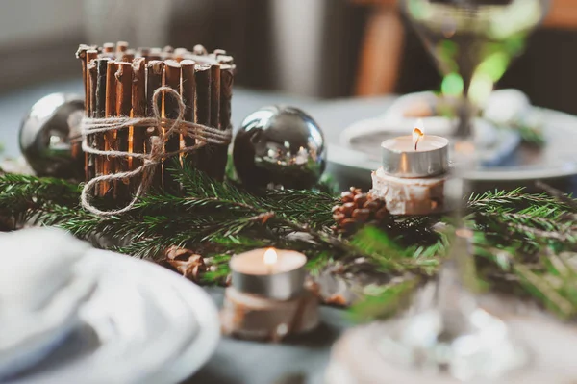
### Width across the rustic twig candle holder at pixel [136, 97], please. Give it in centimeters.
My estimate is 10.2 cm.

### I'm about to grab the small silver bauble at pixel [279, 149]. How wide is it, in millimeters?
Around 50 mm across.

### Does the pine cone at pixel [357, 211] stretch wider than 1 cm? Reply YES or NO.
YES.

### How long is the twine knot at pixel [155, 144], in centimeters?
Roughly 9.3 cm.

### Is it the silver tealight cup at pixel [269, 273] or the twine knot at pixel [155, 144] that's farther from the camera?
Looks like the twine knot.

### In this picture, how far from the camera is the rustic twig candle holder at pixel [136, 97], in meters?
The depth is 0.610 m.

